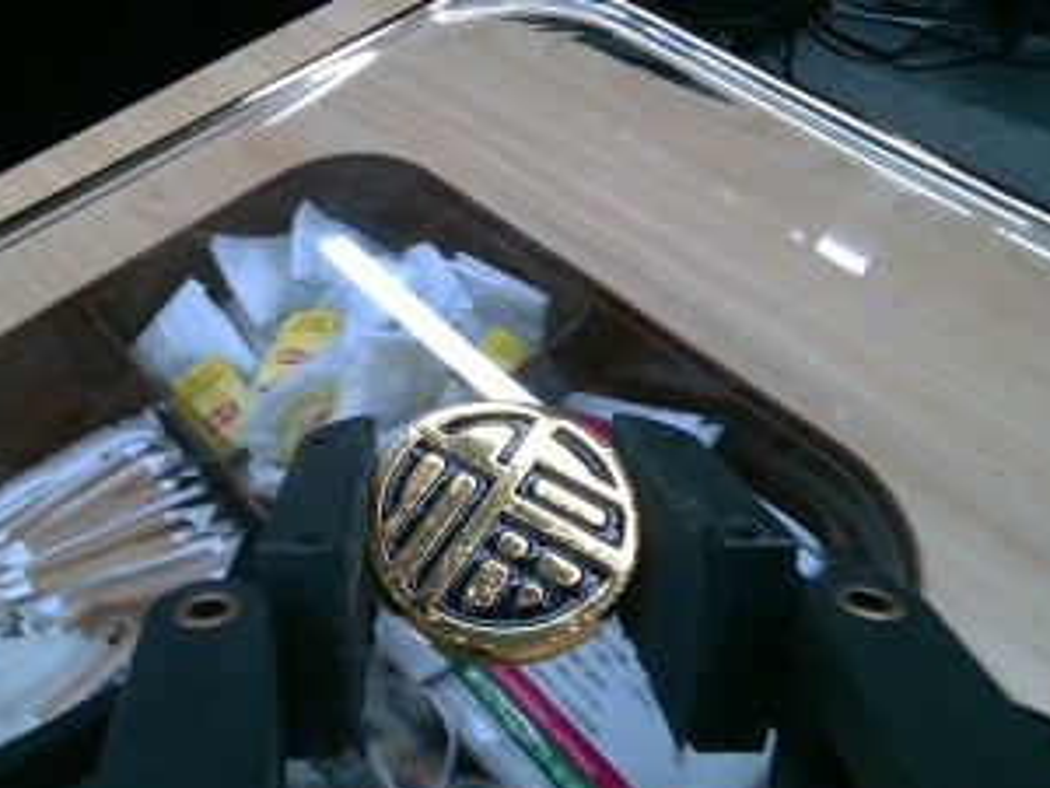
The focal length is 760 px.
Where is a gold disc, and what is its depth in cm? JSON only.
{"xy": [505, 509], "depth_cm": 9.0}
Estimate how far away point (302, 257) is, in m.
0.292
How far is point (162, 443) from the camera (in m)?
0.257
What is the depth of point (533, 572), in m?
0.085
